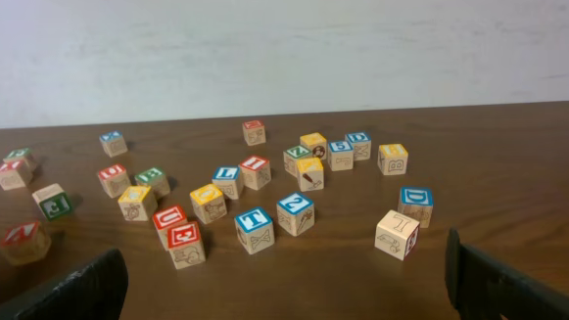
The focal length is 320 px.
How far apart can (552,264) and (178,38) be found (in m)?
0.60

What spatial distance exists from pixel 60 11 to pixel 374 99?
0.58 m

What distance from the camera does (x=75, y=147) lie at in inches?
22.33

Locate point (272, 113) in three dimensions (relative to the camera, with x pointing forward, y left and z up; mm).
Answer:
(627, 23, 92)

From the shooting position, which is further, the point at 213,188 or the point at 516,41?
the point at 516,41

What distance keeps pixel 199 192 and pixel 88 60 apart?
0.41m

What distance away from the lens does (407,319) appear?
25.2cm

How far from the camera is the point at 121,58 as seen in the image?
0.58m

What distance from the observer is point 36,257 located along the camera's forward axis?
333 mm

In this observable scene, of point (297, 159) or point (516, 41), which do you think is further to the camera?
point (516, 41)

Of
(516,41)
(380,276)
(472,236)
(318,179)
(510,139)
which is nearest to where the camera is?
(380,276)

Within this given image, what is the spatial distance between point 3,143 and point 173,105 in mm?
330

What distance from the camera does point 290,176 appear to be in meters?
0.44

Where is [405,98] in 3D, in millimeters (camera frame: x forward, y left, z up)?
(602, -230, 117)

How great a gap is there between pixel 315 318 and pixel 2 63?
72.3 centimetres

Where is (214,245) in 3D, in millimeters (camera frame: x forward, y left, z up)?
(337, 74, -91)

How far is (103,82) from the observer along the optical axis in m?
0.61

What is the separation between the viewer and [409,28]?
538 millimetres

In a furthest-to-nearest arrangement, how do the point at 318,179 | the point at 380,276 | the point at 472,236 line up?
the point at 318,179 → the point at 472,236 → the point at 380,276

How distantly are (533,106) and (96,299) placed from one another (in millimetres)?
723

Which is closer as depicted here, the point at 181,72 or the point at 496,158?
the point at 496,158

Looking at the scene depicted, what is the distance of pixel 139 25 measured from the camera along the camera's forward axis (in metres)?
0.55

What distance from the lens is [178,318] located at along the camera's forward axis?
0.878 ft
